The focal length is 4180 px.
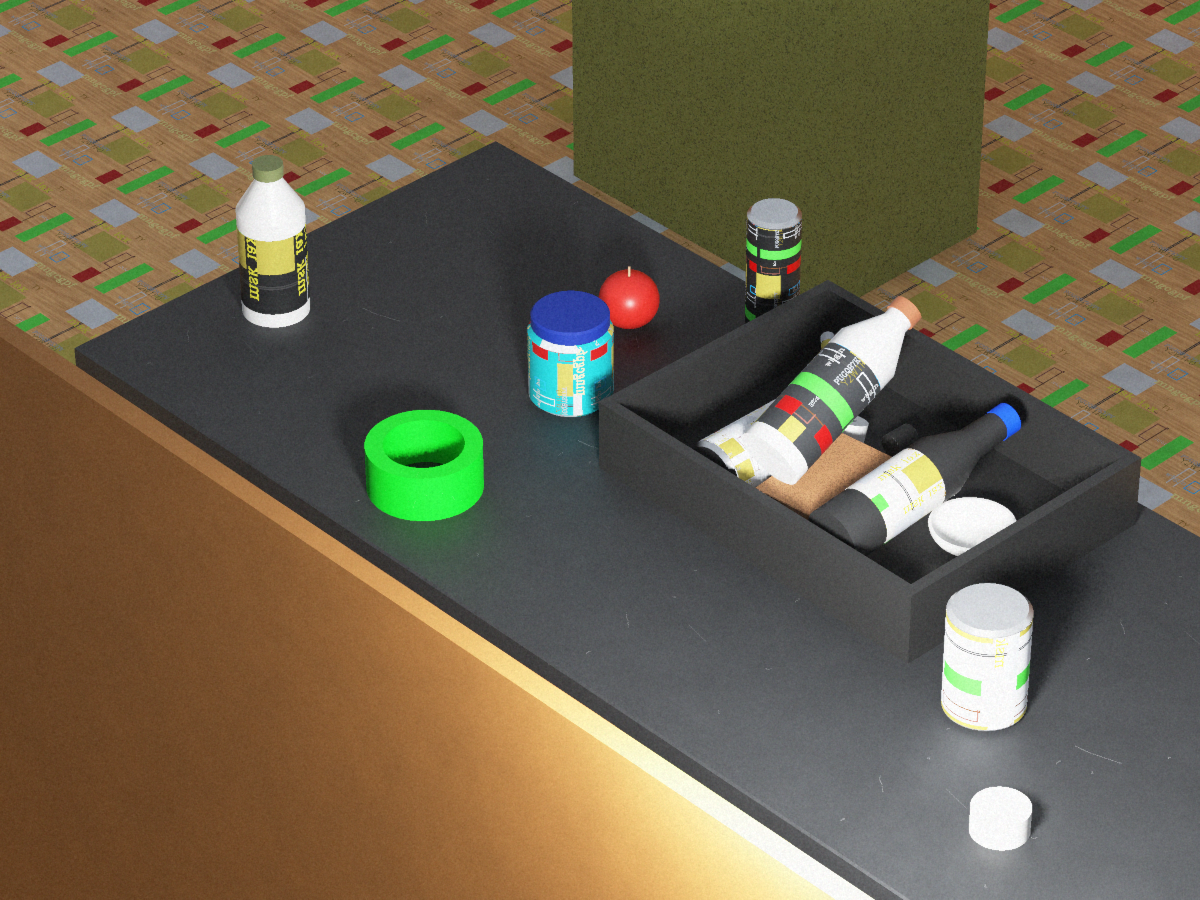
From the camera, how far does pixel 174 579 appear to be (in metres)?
3.543

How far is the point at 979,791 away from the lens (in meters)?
3.529

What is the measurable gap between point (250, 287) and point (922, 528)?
724 mm

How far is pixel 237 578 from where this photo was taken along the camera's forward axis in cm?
346.1

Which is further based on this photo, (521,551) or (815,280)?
(815,280)

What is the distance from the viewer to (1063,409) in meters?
5.602

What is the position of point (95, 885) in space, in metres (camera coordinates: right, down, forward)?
(-0.471, 0.406, 3.903)

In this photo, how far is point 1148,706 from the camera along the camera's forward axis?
3.619 metres

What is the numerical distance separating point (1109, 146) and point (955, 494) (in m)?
2.367

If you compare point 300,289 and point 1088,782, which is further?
point 300,289

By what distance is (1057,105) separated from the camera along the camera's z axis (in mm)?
6240

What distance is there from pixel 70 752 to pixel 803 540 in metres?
0.703

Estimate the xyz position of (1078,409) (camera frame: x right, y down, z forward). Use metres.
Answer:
(0.641, -0.054, 5.602)

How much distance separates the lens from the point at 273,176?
13.195 ft

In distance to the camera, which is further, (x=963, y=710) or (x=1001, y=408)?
(x=1001, y=408)

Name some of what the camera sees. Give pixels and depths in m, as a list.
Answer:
- bowl (967, 523): 3.821 m

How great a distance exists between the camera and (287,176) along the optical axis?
6.088 m

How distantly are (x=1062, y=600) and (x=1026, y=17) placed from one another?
2.838 m
